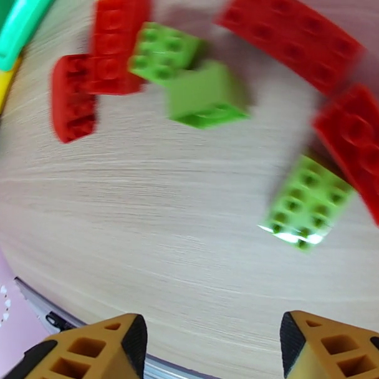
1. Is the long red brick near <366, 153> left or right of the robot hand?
It's right for the long red brick near <366, 153>.
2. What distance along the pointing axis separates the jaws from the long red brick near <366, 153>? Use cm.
Still 4.1 cm.
